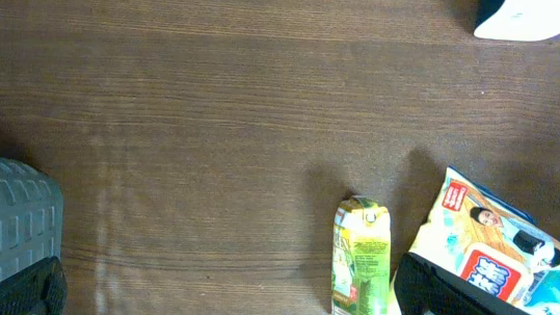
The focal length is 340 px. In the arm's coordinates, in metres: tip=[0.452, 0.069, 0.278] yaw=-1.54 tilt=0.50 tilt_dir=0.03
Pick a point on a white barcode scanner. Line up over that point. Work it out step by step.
White barcode scanner: pixel (521, 2)
Going straight down, the gripper lands at: (232, 196)
Offset right in the image ≈ 0.286 m
Offset up in the image ≈ 0.199 m
Image right, in the arm's axes = (cos(yaw), sin(yaw)) = (cos(-1.54), sin(-1.54)) = (0.031, -1.000)
Image up, in the arm's axes = (-sin(yaw), cos(yaw)) = (1.000, 0.031)
Move = offset right × image right + offset up × image up = 0.286 × (0.031, -1.000) + 0.199 × (1.000, 0.031) = (0.208, -0.280) m
New position = tip + move = (0.452, 0.069) + (0.208, -0.280) = (0.660, -0.211) m
Distance to move = √(0.208² + (-0.280)²) = 0.349 m
Lined up before moving (within 0.02 m)? 0.349 ≥ 0.02, so no
